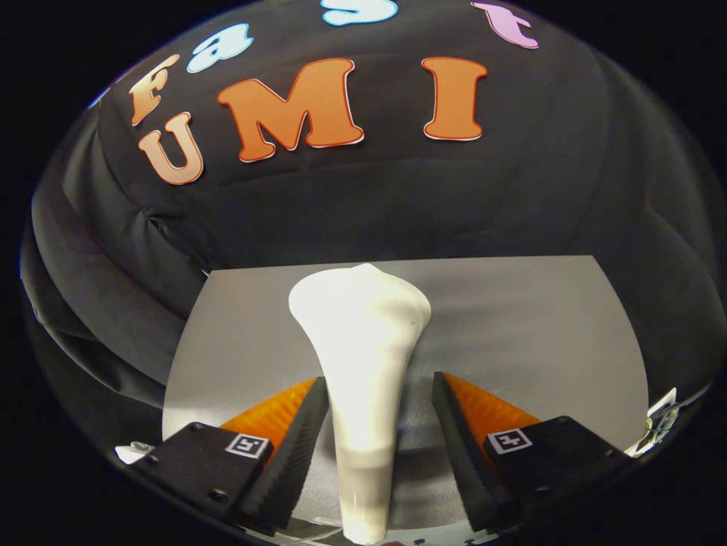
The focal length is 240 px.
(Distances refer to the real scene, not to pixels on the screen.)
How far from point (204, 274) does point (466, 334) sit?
1.27 meters

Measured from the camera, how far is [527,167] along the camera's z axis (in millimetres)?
641

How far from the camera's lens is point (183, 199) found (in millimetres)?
720

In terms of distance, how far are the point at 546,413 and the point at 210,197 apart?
1.03 m

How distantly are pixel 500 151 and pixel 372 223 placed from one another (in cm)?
54.3

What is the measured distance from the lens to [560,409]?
10.1 cm

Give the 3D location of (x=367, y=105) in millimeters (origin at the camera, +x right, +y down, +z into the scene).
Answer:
(0, -543, 531)

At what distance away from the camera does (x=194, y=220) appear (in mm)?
812

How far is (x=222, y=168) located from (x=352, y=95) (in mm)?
492

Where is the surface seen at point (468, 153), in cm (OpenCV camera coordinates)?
(32.8, -44.3, 63.9)

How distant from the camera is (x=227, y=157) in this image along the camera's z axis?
61.3cm

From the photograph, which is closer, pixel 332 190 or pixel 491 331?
pixel 491 331

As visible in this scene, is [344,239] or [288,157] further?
[344,239]

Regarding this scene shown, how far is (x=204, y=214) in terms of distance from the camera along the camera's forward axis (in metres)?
0.79

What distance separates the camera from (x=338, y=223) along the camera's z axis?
0.84 m

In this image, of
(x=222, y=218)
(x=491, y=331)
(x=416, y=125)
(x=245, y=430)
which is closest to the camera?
(x=245, y=430)

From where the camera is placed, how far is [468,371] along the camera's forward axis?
0.15 m

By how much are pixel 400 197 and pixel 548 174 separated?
597 millimetres

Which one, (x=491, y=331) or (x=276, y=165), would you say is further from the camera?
(x=276, y=165)

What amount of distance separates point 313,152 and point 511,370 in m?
0.75

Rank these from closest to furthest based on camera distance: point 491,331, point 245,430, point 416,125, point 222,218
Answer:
point 245,430 → point 491,331 → point 416,125 → point 222,218

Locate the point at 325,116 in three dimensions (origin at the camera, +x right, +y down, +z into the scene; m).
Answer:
(-0.119, -0.511, 0.550)

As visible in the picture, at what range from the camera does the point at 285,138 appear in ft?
1.94
